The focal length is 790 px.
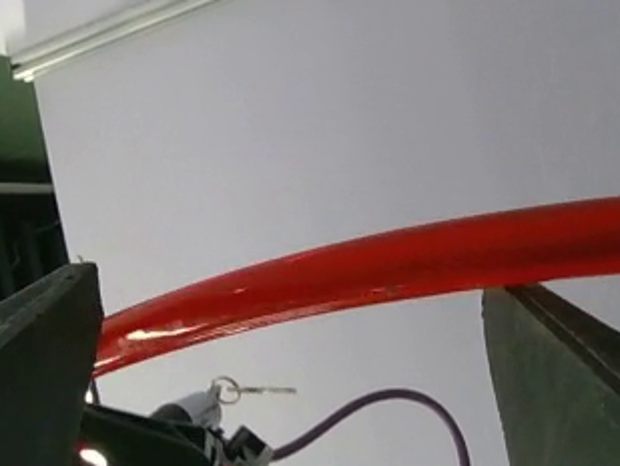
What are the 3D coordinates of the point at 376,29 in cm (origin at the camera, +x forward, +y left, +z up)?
(90.1, -7.6, 23.6)

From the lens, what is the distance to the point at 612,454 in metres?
0.091

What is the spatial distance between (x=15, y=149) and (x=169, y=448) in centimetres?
212.7

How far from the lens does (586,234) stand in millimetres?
105

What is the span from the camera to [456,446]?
2.940 feet

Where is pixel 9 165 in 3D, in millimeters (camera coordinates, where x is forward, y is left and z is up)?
(2380, 918, 206)

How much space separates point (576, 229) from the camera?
0.105 metres

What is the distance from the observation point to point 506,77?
857 mm

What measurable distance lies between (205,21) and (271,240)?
0.285 meters

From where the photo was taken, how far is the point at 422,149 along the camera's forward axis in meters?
0.892

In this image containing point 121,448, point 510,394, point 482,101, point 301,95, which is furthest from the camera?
point 301,95

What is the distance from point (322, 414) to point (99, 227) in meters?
0.379

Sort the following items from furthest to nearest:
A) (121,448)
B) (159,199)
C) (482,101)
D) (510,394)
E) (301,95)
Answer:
(159,199) → (301,95) → (482,101) → (121,448) → (510,394)

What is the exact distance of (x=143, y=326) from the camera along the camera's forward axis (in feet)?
0.481

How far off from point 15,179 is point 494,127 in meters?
1.887

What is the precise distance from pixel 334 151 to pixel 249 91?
13.2 cm

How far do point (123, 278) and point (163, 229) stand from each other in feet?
0.287

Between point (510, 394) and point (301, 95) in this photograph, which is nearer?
point (510, 394)

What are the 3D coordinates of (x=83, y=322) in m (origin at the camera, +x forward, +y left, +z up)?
(0.137, 0.039, -0.015)

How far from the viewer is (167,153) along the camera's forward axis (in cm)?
100.1

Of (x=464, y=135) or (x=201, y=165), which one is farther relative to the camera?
(x=201, y=165)

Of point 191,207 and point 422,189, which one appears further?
point 191,207

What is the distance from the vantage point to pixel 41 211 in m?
2.546
